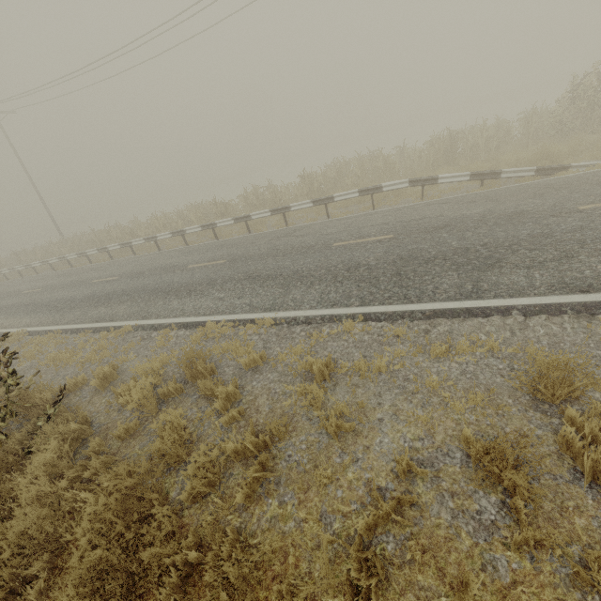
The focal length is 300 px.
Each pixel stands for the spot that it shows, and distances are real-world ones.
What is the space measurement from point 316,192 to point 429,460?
16580 millimetres

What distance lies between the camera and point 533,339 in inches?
167

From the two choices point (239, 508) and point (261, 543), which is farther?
point (239, 508)

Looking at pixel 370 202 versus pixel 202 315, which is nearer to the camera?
pixel 202 315

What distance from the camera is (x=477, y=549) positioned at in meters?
2.52

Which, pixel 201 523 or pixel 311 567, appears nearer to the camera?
pixel 311 567

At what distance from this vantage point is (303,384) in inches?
172

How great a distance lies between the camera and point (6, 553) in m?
3.30

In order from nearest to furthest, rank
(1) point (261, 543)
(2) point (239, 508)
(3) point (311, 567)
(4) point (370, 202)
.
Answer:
(3) point (311, 567) < (1) point (261, 543) < (2) point (239, 508) < (4) point (370, 202)

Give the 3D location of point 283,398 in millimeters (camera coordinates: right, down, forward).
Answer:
(-264, 1491, 4566)

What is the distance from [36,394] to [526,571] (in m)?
7.44

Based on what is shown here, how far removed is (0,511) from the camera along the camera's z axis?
4.04 meters

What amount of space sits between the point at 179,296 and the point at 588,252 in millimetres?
9578

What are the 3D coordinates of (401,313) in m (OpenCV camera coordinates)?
(1.83, 0.23, 5.45)

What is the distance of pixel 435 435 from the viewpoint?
3428mm

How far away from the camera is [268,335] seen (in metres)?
6.22

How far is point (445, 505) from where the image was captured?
2826mm

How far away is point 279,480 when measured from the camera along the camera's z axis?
3.49 metres

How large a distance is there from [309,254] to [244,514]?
6.88m

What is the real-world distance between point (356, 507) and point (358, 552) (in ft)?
1.37

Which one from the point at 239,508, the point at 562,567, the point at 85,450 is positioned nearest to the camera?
the point at 562,567
